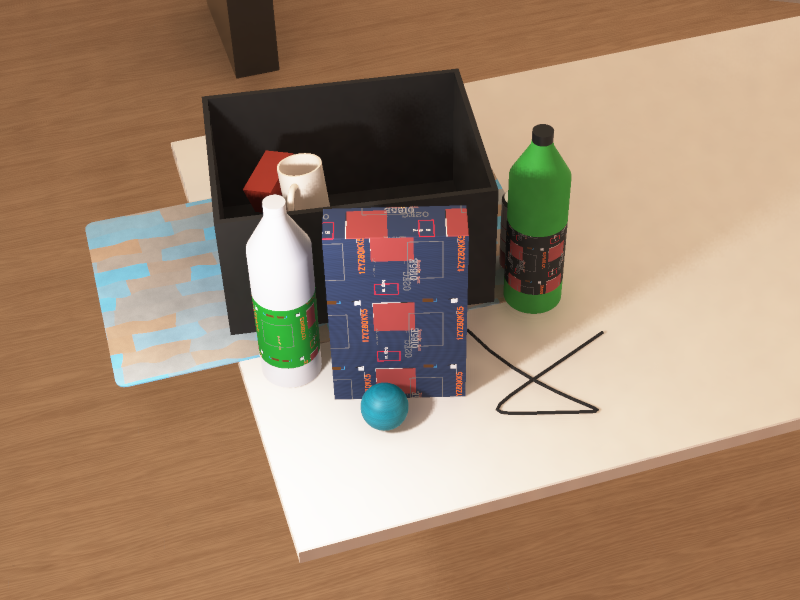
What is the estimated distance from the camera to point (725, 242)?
217.8 centimetres

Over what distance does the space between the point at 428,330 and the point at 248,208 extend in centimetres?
52.0

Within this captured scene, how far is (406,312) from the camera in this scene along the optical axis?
183.6 cm

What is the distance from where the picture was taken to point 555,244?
198.0cm

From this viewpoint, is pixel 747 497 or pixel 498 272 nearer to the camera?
pixel 498 272

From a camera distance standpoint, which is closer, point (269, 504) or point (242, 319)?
point (242, 319)

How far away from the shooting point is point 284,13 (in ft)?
13.672

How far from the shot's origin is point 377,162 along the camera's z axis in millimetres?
2240

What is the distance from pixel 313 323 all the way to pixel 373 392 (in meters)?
0.131

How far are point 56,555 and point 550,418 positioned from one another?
128.6 cm

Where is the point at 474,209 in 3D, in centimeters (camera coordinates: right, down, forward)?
(10.6, -12.8, 195.3)

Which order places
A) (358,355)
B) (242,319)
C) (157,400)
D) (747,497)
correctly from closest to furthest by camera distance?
(358,355) → (242,319) → (747,497) → (157,400)

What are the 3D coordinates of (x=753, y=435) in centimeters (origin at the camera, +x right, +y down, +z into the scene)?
(49.1, 18.8, 191.1)

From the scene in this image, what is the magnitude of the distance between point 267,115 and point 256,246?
1.290 feet

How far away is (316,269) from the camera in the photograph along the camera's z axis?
1985 millimetres

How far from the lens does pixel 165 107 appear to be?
12.598ft

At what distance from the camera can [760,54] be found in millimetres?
2542
